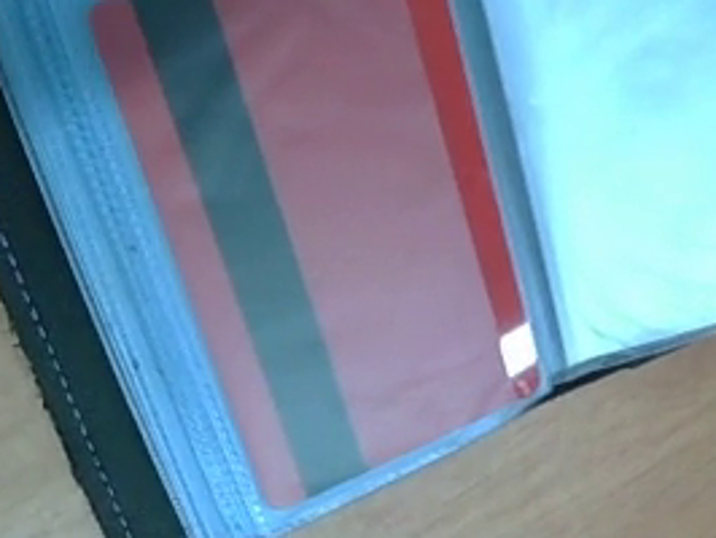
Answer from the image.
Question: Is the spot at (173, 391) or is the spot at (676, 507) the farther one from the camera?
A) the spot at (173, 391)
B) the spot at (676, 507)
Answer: B) the spot at (676, 507)

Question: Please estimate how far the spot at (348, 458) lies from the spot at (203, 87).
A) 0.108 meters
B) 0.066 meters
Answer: B) 0.066 meters

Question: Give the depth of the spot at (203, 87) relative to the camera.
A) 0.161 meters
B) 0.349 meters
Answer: A) 0.161 meters

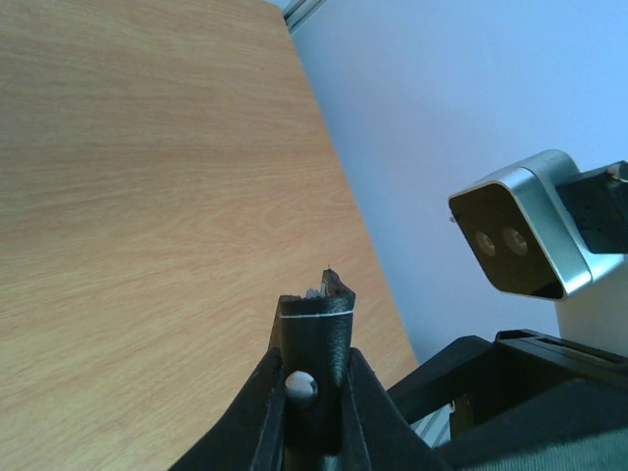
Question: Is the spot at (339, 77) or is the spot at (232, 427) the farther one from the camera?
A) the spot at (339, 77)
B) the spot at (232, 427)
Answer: A) the spot at (339, 77)

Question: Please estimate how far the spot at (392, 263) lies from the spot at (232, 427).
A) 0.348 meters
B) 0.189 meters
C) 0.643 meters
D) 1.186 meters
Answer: C) 0.643 meters

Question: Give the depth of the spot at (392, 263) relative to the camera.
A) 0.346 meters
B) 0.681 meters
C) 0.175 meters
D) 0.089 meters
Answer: B) 0.681 meters

